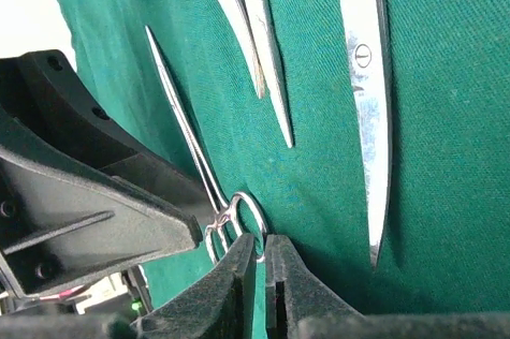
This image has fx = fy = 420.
Question: What left-right shift would put the TCP in line with the thin silver instrument near (227, 210)?
Answer: Left 1.6 centimeters

Question: By how much should the gripper move forward to bring its tips level with the thin silver instrument near (227, 210)?
Answer: 2.4 centimeters

Question: what's the side-to-side gap from the fingers to the dark green cloth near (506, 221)
Answer: Right 4.5 centimeters

